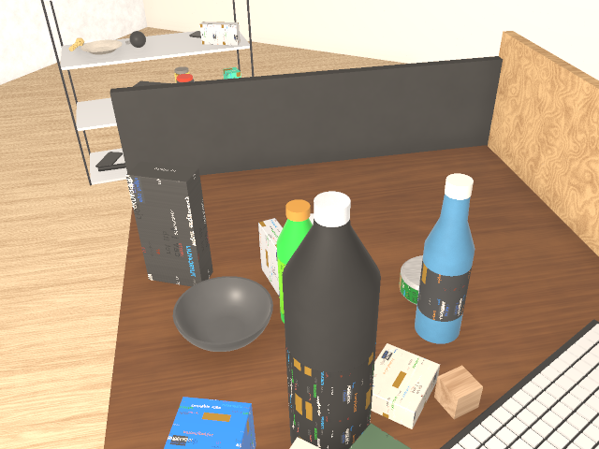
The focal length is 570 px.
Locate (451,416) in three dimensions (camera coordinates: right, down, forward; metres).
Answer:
(0.175, 0.222, 0.662)

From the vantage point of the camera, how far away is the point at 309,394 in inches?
21.53

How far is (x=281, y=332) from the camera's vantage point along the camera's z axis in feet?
2.558

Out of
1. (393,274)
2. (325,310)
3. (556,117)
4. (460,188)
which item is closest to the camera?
(325,310)

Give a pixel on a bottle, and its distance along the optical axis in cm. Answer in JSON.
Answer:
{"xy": [330, 328], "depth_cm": 49.0}

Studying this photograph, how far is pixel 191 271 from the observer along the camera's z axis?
0.844m

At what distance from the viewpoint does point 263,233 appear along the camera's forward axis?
0.832m

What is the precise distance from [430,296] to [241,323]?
25.7cm

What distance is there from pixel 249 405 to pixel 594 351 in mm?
439

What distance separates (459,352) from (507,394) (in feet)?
0.291

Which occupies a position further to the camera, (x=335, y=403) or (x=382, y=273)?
(x=382, y=273)

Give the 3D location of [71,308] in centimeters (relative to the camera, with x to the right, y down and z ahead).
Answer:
(-76.5, 28.1, 192.7)

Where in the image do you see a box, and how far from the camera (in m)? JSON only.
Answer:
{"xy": [401, 384], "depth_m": 0.663}

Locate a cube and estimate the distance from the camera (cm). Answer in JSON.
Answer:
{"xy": [458, 392], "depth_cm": 64.6}

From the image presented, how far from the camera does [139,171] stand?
0.782m

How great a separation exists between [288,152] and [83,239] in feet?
4.563

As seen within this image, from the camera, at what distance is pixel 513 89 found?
1096 mm

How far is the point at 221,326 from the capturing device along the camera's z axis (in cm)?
78.6

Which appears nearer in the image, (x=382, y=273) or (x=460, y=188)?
(x=460, y=188)

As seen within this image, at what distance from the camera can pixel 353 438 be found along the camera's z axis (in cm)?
58.6
